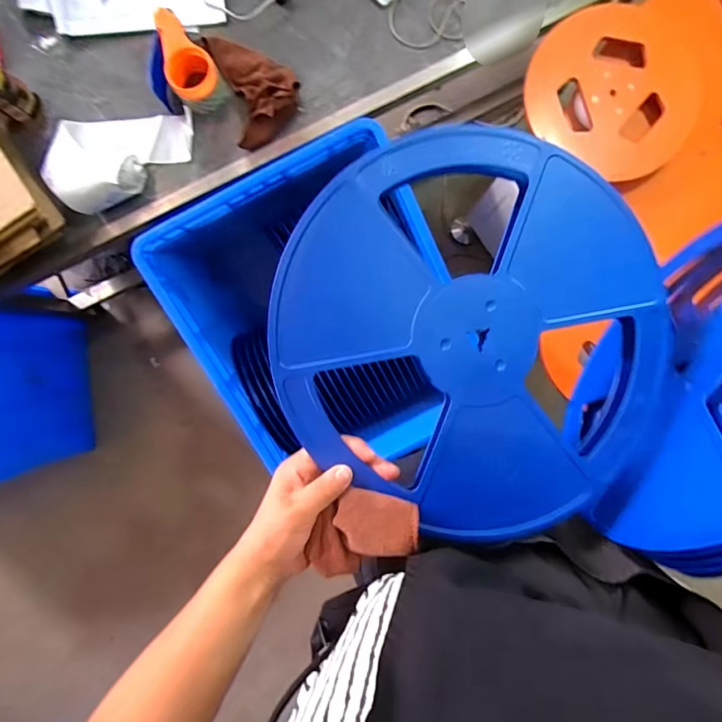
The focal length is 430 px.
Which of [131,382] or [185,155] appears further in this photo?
[131,382]

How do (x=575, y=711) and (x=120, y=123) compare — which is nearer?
(x=575, y=711)

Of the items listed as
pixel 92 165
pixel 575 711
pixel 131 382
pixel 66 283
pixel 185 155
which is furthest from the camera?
pixel 131 382

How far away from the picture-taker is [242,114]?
0.798 meters

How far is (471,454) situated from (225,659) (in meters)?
0.245

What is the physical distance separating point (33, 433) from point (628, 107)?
4.622ft

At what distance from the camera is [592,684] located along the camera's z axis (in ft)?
0.635

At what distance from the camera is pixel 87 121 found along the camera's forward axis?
0.762 m

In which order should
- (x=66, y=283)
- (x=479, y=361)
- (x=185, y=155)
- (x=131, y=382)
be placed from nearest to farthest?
(x=479, y=361) < (x=185, y=155) < (x=66, y=283) < (x=131, y=382)

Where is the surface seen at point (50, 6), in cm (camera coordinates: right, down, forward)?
(-53.9, -61.4, 75.0)

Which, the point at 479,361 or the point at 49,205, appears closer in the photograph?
the point at 479,361

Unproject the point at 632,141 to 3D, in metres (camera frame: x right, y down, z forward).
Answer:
(0.445, -0.361, 0.710)

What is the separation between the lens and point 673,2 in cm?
69.2

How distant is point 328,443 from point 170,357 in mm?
1172

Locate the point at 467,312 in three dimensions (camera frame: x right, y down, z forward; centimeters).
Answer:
(8.4, -3.8, 34.0)

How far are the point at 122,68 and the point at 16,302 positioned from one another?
533 millimetres

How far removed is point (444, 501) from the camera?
34.4 centimetres

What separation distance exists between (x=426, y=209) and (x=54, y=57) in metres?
0.844

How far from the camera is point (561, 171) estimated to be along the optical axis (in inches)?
13.56

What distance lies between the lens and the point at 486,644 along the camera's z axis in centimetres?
21.5

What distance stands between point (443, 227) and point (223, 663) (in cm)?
114.0

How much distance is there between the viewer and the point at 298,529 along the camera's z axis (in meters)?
0.336

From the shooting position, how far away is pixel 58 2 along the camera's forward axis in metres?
0.749
